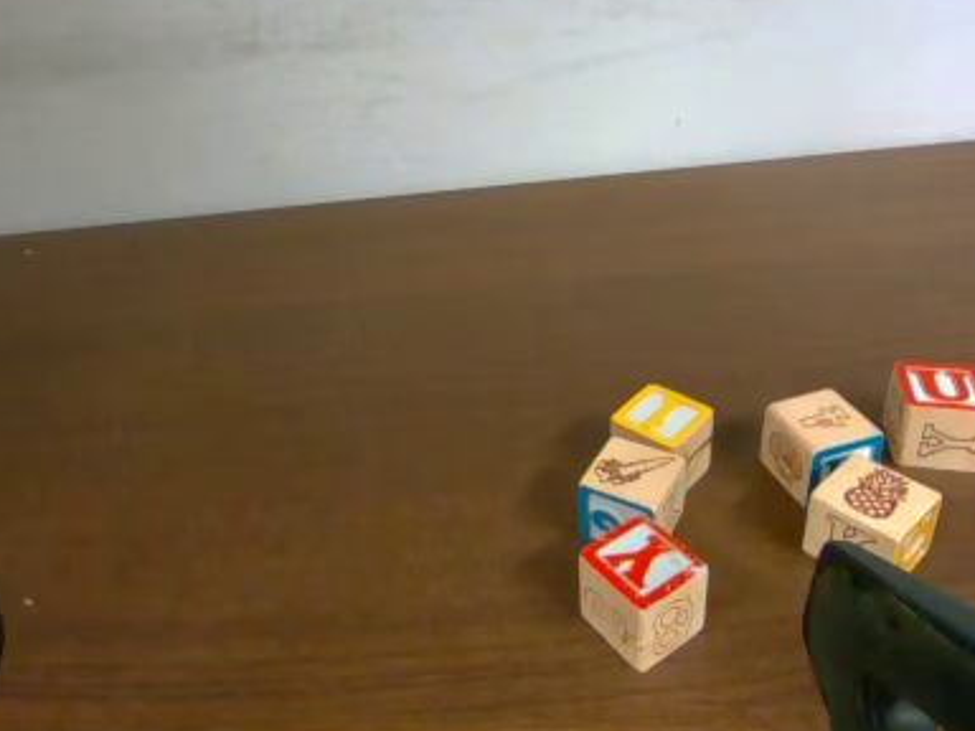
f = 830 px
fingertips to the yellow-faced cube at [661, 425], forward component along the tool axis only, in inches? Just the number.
7.8
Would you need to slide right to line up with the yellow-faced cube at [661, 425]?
Yes.
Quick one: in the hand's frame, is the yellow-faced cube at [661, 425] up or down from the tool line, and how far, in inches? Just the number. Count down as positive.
4.5
